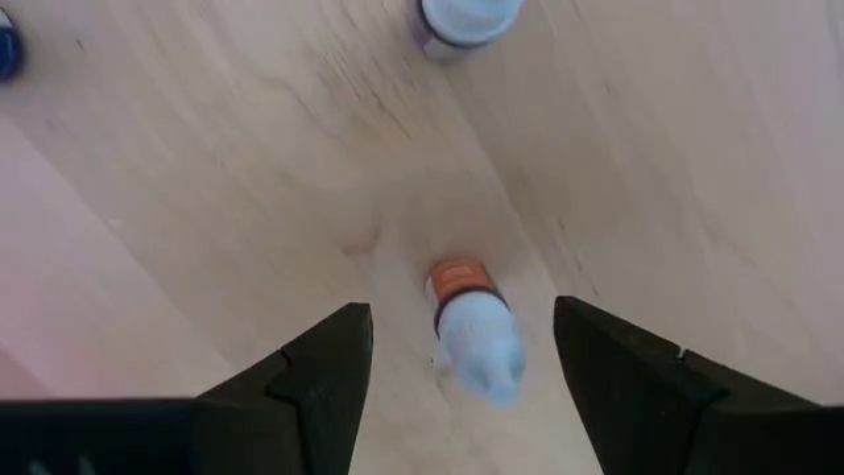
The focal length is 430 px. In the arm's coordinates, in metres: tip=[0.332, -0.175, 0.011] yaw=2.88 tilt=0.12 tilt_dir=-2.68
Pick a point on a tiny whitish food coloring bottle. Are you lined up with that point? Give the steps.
Tiny whitish food coloring bottle: pixel (476, 325)
Spot straight below the gripper: (465, 311)
Error right in the picture ≈ -0.001 m
Error up in the picture ≈ 0.006 m (as if seen from straight overhead; perspective puts the point's pixel below the landing spot)
Picture right, in the arm's axes = (cos(yaw), sin(yaw)) = (cos(2.88), sin(2.88)) = (-0.966, 0.259)
Picture up, in the arm's axes = (-sin(yaw), cos(yaw)) = (-0.259, -0.966)
Move = error right × picture right + error up × picture up = -0.001 × (-0.966, 0.259) + 0.006 × (-0.259, -0.966) = (-0.001, -0.006) m
Target = tip + move = (0.332, -0.175) + (-0.001, -0.006) = (0.331, -0.181) m
Distance to move = √((-0.001)² + (-0.006)²) = 0.006 m
Lined up (within 0.02 m)? 0.006 < 0.02, so yes
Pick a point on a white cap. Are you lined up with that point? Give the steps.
White cap: pixel (470, 21)
Spot straight below the gripper: (465, 311)
Error right in the picture ≈ -0.004 m
Error up in the picture ≈ 0.063 m
Picture right, in the arm's axes = (cos(yaw), sin(yaw)) = (cos(2.88), sin(2.88)) = (-0.966, 0.259)
Picture up, in the arm's axes = (-sin(yaw), cos(yaw)) = (-0.259, -0.966)
Move = error right × picture right + error up × picture up = -0.004 × (-0.966, 0.259) + 0.063 × (-0.259, -0.966) = (-0.012, -0.062) m
Target = tip + move = (0.332, -0.175) + (-0.012, -0.062) = (0.320, -0.237) m
Distance to move = √((-0.012)² + (-0.062)²) = 0.063 m
Lined up (within 0.02 m)? 0.063 ≥ 0.02, so no
